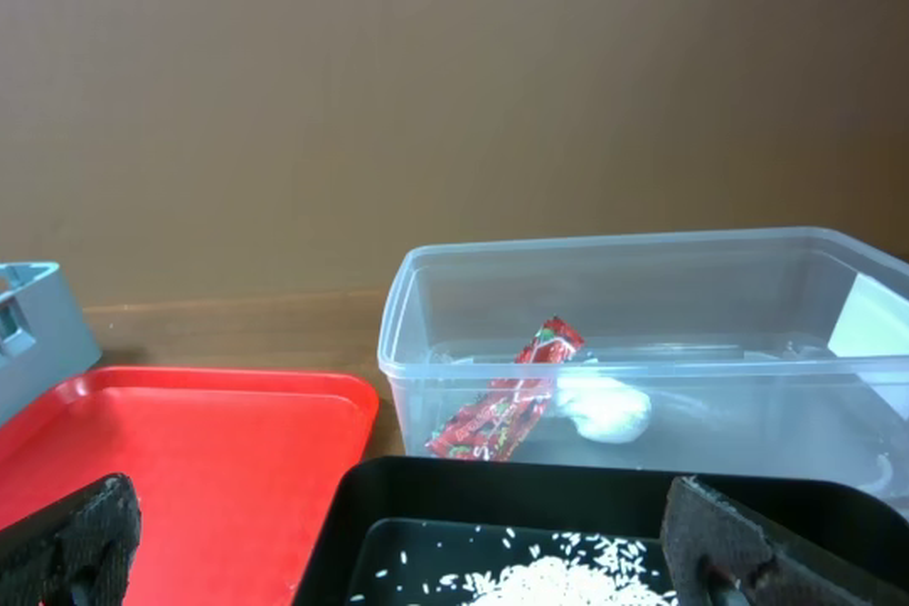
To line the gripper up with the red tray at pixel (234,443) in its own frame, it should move 12.4 cm to the left and 19.1 cm down.
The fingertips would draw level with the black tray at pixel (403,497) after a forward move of 17.2 cm.
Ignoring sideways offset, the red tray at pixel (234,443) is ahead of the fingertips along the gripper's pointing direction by 25.0 cm.
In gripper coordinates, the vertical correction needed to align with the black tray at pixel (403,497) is 16.6 cm down.
